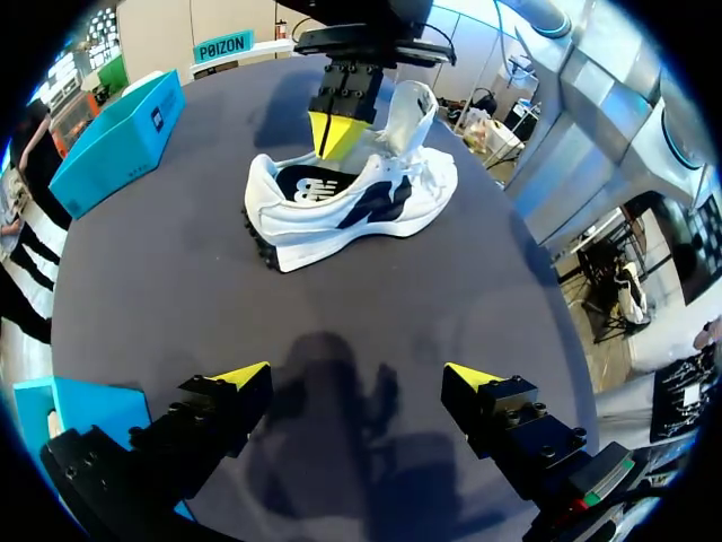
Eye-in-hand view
Where along the depth axis is the point at (187, 193), counting from the camera? Report lengths in inches. Reply in plain English.
Answer:
In camera coordinates, the point at (187, 193) has a depth of 11.5 inches.
For this photo, is the point at (413, 263) or the shoe seen at (351, 203) closer to the camera? Reply in plain English.
Answer:
Weighing the point at (413, 263) against the shoe seen at (351, 203) for camera distance, the nearer is the shoe seen at (351, 203).
Looking at this photo, what's the depth of the point at (452, 373)? Report lengths in inches. Reply in plain English.
Answer:
The distance from the camera to the point at (452, 373) comes out to 3.4 inches.
What's the camera's distance to the point at (263, 191)? Report lengths in inches. Reply in plain English.
Answer:
In camera coordinates, the point at (263, 191) has a depth of 7.1 inches.
closest to cam between the point at (236, 164) and the point at (287, 465)? Reply in plain English.
Answer:
Between the point at (236, 164) and the point at (287, 465), the one more in the foreground is the point at (287, 465).
What's the straight distance from the shoe seen at (351, 203) over to the point at (452, 373)? Report lengths in inches. Reply in plain English.
Answer:
A string stretched from the shoe seen at (351, 203) to the point at (452, 373) would measure 6.7 inches.
